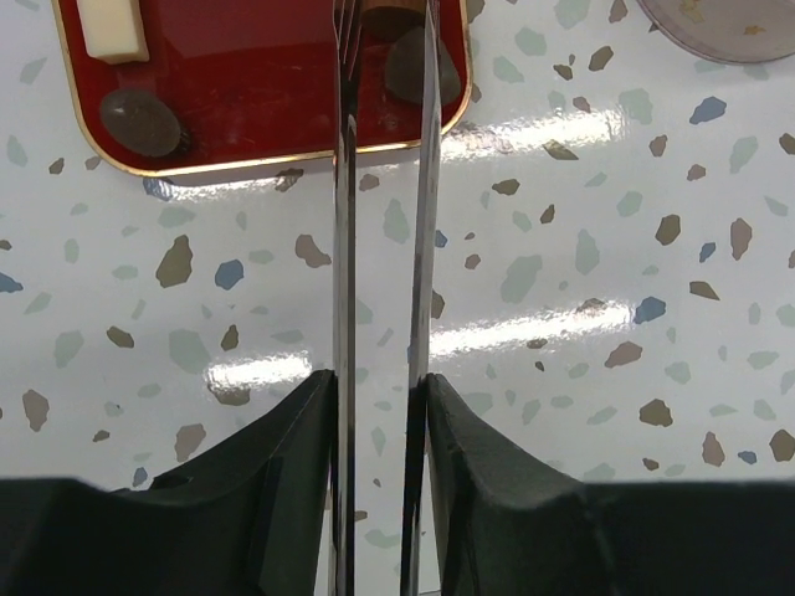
Please indicate whether the cream-white cube near (112, 24) is to the left or right of the robot's gripper in the image.
Answer:
left
Identify the direction, left or right, in which the red tray near (244, 67) must move to be horizontally centred in the picture.
Answer:
right
Would a 300mm advance of the gripper leave its fingertips short of the spot where they're even with the cream-white cube near (112, 24)? Write 1 for yes and 0 for no.
Answer:
0
